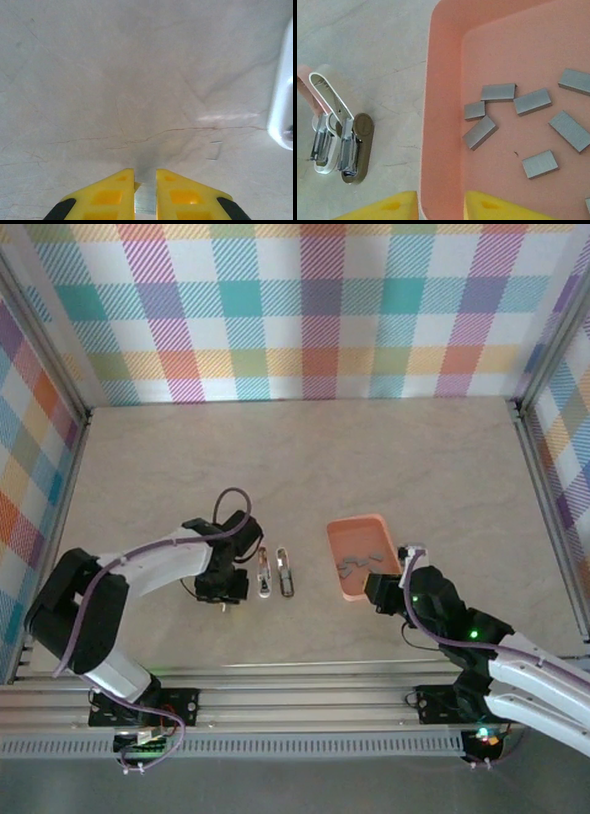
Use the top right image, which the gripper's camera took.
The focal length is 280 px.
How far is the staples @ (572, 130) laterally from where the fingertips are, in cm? 8.3 cm right
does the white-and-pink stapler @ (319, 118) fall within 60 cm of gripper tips yes
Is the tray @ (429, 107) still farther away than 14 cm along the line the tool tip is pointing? no
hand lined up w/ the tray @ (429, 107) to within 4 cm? yes
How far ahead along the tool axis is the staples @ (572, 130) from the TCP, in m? 0.078 m
